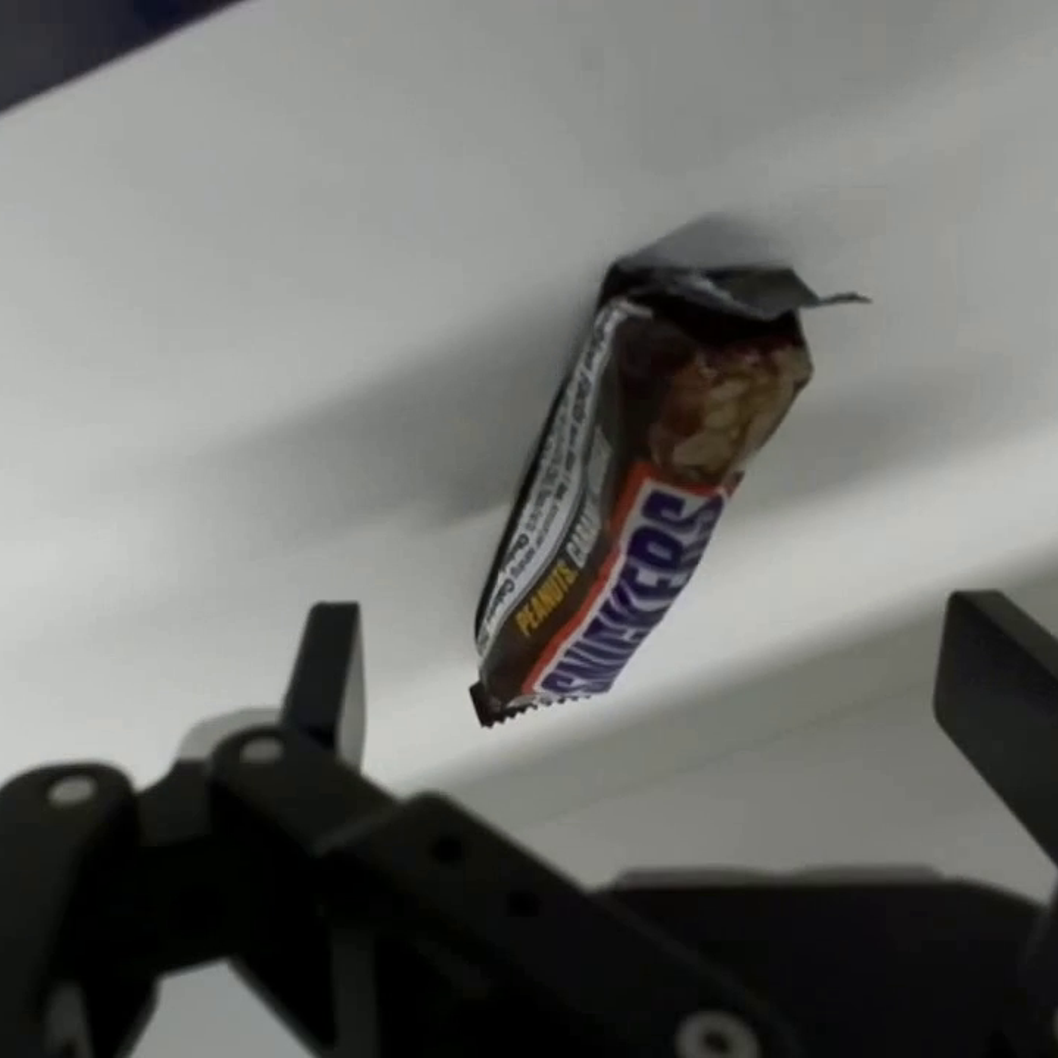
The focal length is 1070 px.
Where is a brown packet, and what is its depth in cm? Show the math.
Location: (638, 501)
Endpoints: (538, 440), (712, 535)
Apparent size = √((712 - 538)² + (535 - 440)²) = 198 px
Real size ≈ 3.6 cm
Distance from the camera = focal length · real size / apparent size = 1070 · 3.6 / 198 = 19.5 cm
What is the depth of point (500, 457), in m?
0.197
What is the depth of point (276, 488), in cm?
18.6
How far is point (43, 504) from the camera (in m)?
0.173
